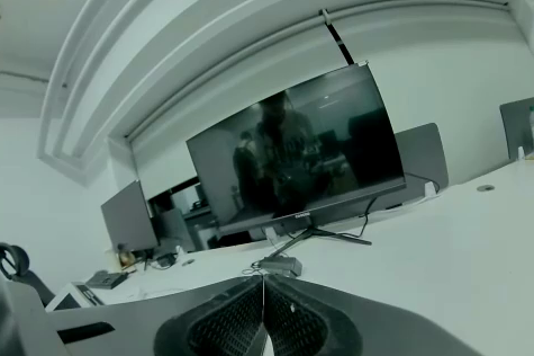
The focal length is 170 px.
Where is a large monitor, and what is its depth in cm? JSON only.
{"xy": [316, 145], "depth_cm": 42.5}
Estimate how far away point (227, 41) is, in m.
0.704
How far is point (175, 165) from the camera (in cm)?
109.5
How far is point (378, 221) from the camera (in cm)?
46.9
